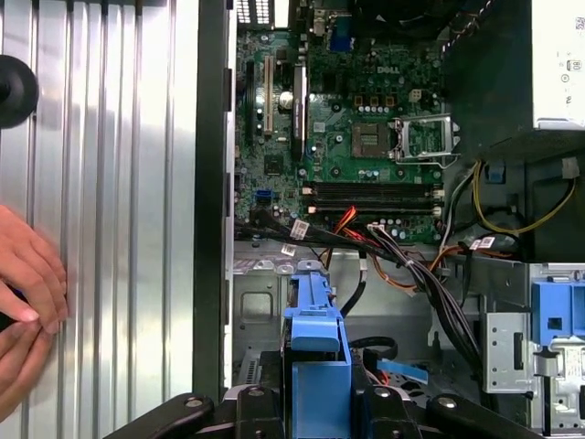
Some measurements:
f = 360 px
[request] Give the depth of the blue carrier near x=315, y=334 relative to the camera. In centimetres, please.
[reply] Approx. 12.7 cm.
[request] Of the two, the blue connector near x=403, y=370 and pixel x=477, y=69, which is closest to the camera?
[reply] The blue connector near x=403, y=370.
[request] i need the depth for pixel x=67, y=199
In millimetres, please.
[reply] Approx. 420 mm.
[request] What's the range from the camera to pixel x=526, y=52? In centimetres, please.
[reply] Approx. 29.5 cm.
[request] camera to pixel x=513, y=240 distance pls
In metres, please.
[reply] Approx. 0.386 m.
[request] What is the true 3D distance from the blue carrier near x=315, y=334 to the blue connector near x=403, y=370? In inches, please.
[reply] Approx. 5.1 in.
